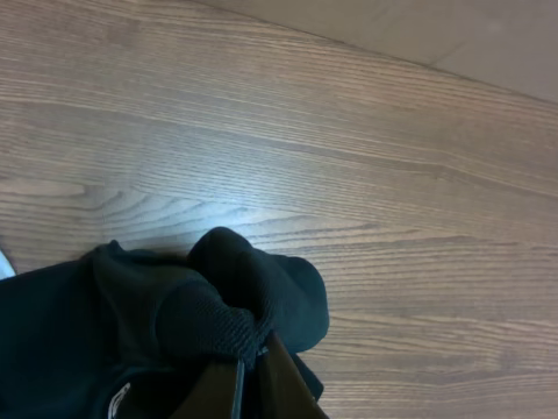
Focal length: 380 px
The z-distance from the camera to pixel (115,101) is 421 millimetres.
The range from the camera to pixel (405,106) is 577 millimetres.
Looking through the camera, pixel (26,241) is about 369 millimetres away.
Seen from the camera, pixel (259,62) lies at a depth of 496 millimetres.
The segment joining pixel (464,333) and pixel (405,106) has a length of 343 millimetres.
